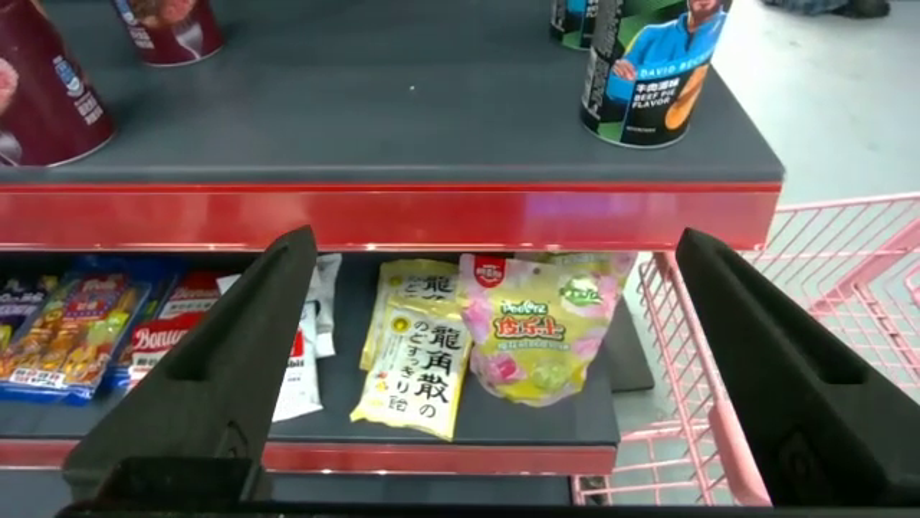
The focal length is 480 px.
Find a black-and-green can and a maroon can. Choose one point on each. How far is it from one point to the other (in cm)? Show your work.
Black-and-green can: pixel (656, 35), depth: about 23.4 cm
Maroon can: pixel (174, 30), depth: about 36.4 cm
Offset across the image: about 31.9 cm
Depth offset = 36.4 - 23.4 = 13.0 cm
Straight-line distance = sqrt(offset across the image^2 + depth offset^2) = sqrt(31.9^2 + 13.0^2) = 34.4 cm
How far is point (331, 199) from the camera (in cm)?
27.4
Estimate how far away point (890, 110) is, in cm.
191.0
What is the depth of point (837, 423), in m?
0.07
